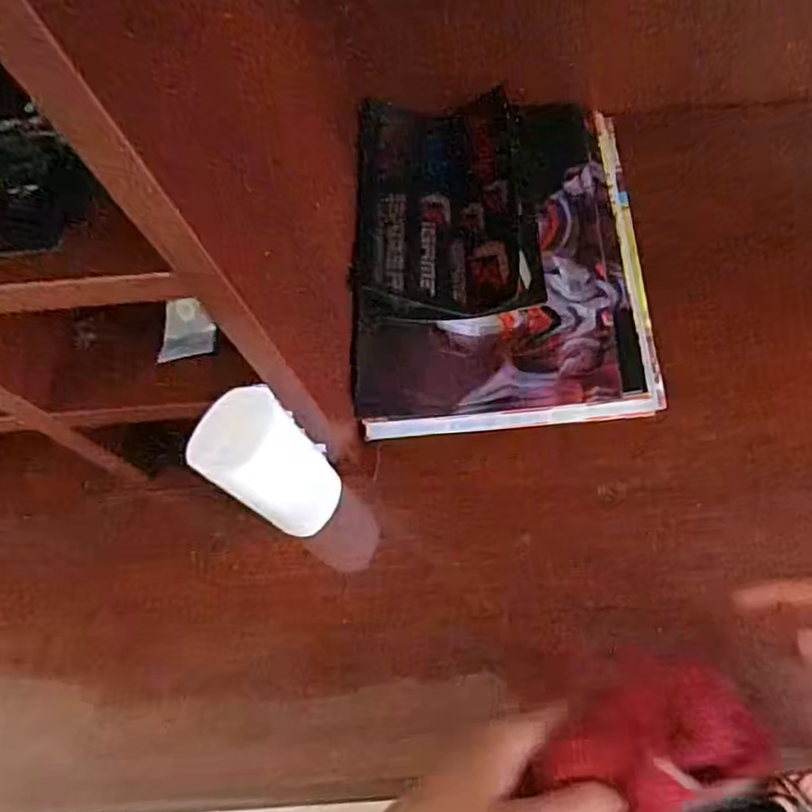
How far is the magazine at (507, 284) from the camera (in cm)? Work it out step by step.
Opposite edges: (499, 90), (499, 430)
Real span ≈ 26.4 cm
Span in the image = 430 - 90 = 340 px
Focal length ≈ 680 px
Depth = focal length × real span / span in the image = 680 × 26.4 / 340 = 52.8 cm
